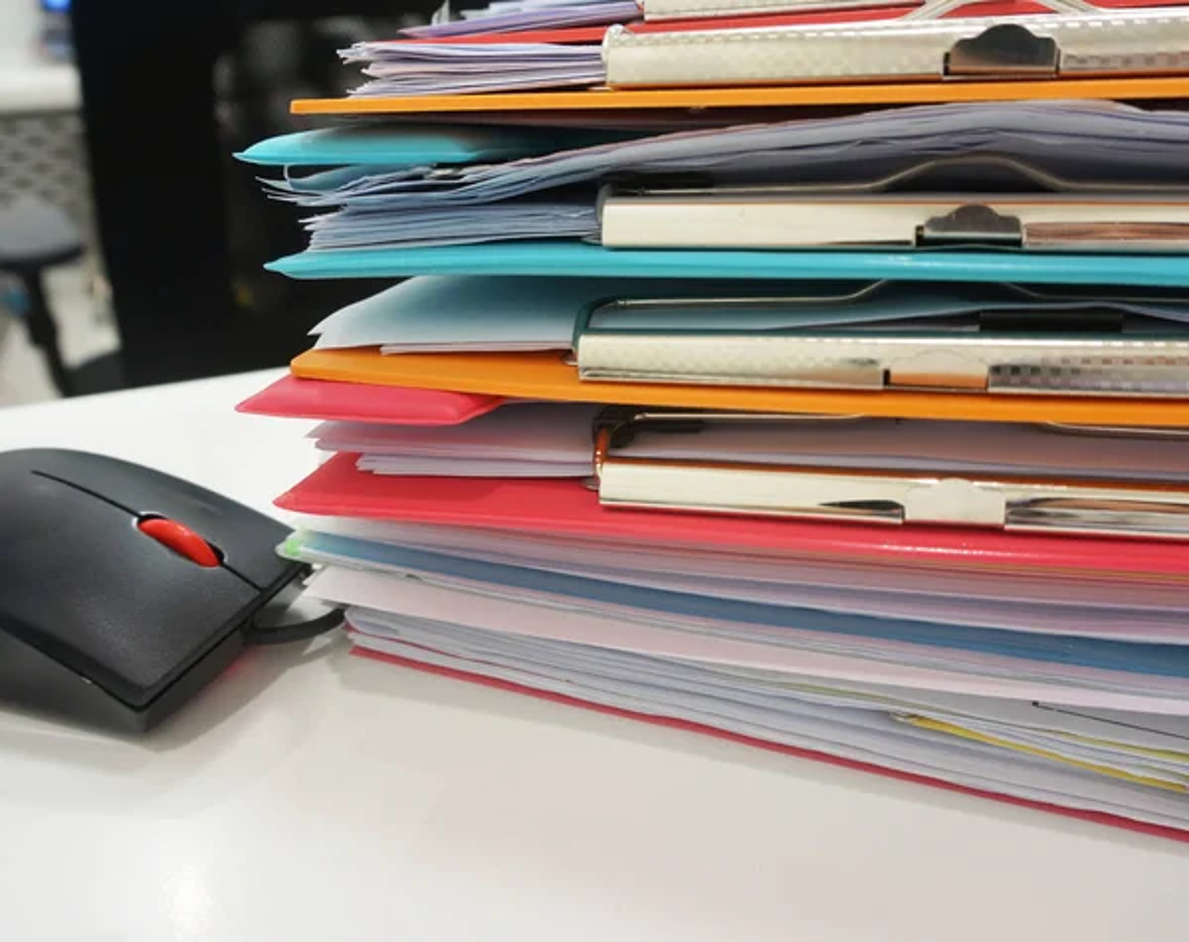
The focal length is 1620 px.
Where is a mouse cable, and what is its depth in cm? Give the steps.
Position in the image: (294, 629)
Opposite edges: (244, 639), (343, 619)
Size in pixels = √((343 − 244)² + (639 − 619)²) = 101 px
Actual size ≈ 2.6 cm
Depth = focal length × actual size / size in pixels = 1620 × 2.6 / 101 = 41.7 cm
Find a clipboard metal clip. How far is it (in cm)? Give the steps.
Position in the image: (1003, 56)
Opposite edges: (946, 58), (1059, 52)
Size in pixels = √((1059 − 946)² + (58 − 52)²) = 113 px
Actual size ≈ 2.2 cm
Depth = focal length × actual size / size in pixels = 1620 × 2.2 / 113 = 31.5 cm
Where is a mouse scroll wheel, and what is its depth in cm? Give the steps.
Position in the image: (181, 540)
Opposite edges: (139, 520), (220, 562)
Size in pixels = √((220 − 139)² + (562 − 520)²) = 91 px
Actual size ≈ 2.3 cm
Depth = focal length × actual size / size in pixels = 1620 × 2.3 / 91 = 40.9 cm
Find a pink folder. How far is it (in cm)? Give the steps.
Position in the image: (365, 403)
Opposite edges: (240, 403), (498, 407)
Size in pixels = √((498 − 240)² + (407 − 403)²) = 258 px
Actual size ≈ 5.7 cm
Depth = focal length × actual size / size in pixels = 1620 × 5.7 / 258 = 35.8 cm
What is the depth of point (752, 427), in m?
0.37
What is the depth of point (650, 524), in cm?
35.2
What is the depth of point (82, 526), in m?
0.41
